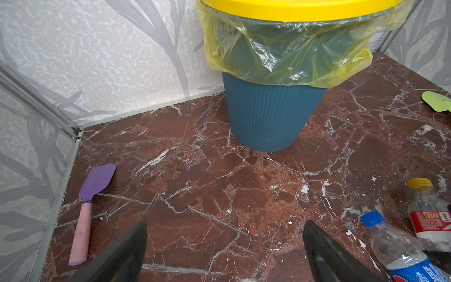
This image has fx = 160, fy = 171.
[INFO] L/R of the purple trowel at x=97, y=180 w.r.t. gripper: Left.
[INFO] up-down alignment to the pink handle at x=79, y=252, tool frame: 9 inches down.
[INFO] tool tip to the purple trowel along axis: 9 inches.
[INFO] the pink handle left/right of gripper: Left.
[INFO] lateral gap from the fingertips to the bin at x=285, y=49: 3 inches to the right.
[INFO] forward gripper travel left to the pink handle: 5 inches.
[INFO] remaining stroke from fingertips to the bin: 5 inches.
